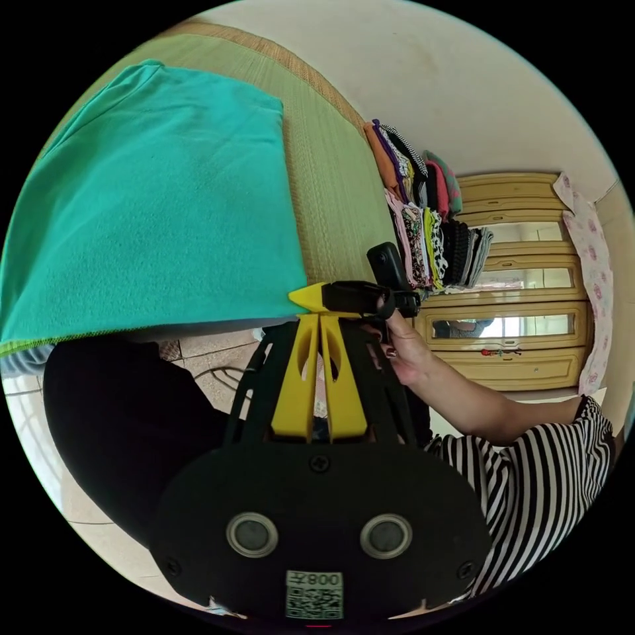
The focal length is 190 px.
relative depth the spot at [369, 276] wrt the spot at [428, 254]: -37.4 centimeters.
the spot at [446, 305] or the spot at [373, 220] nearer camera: The spot at [373, 220].
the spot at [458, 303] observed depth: 172.8 centimeters.
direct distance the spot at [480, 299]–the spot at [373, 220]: 179.1 centimeters.
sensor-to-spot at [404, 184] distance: 86.2 centimeters.
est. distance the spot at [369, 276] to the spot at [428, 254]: 65.6 centimeters.
